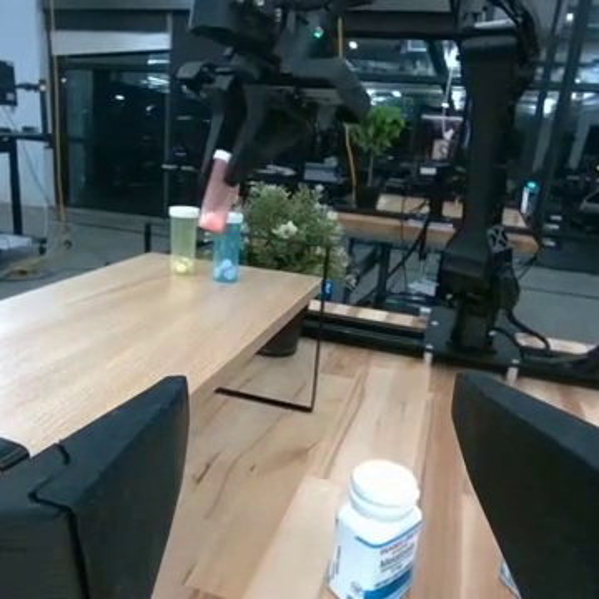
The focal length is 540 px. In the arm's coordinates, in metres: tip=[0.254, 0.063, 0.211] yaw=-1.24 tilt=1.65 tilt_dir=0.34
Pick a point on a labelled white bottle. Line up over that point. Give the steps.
Labelled white bottle: pixel (376, 531)
Where the gripper would land: below the image
Offset right in the image: about 0.064 m
Offset up in the image: about 0.167 m
Image right, in the arm's axes = (cos(yaw), sin(yaw)) = (cos(-1.24), sin(-1.24)) = (0.325, -0.946)
Image up, in the arm's axes = (-sin(yaw), cos(yaw)) = (0.946, 0.325)
Move = offset right * image right + offset up * image up = 0.064 * (0.325, -0.946) + 0.167 * (0.946, 0.325) = (0.179, -0.006) m
Goal = tip + move = (0.254, 0.063) + (0.179, -0.006) = (0.433, 0.057) m
Length of the move = sqrt(0.179^2 + (-0.006)^2) = 0.179 m
Lined up before moving (within 0.02 m)? 0.179 >= 0.02, so no
